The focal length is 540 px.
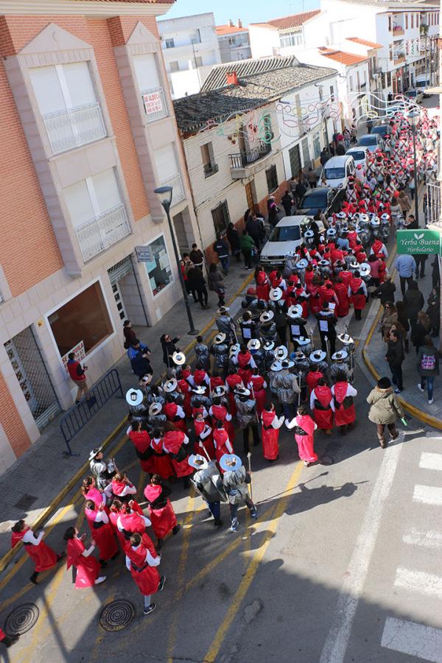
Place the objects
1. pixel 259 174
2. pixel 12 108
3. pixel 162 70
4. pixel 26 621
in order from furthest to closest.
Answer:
pixel 259 174, pixel 162 70, pixel 12 108, pixel 26 621

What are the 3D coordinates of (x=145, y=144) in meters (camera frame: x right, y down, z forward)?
(-2.29, -5.68, 16.50)

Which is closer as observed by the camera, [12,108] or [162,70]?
[12,108]

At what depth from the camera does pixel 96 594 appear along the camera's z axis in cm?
852

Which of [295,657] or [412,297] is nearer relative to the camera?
[295,657]

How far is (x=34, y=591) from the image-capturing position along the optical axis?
349 inches

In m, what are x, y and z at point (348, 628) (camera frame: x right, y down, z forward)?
(1.67, 3.89, 7.13)

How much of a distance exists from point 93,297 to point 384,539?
1001 cm

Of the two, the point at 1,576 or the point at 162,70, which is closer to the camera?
the point at 1,576

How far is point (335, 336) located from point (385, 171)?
15.4m

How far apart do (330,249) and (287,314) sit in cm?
416

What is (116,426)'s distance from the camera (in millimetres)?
13008

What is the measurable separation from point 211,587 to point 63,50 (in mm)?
12338

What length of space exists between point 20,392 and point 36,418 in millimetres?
1200

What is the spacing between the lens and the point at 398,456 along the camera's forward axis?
10.0 meters

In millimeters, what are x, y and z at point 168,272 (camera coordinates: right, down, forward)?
(-1824, -2053, 18844)

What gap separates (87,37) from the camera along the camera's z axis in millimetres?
14117

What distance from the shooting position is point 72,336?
47.1ft

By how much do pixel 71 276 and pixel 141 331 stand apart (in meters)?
4.21

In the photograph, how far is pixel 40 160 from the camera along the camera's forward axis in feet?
41.5

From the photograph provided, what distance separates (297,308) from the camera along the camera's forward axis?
13.6 metres

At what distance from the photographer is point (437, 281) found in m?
14.6

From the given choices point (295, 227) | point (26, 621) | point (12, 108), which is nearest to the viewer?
point (26, 621)
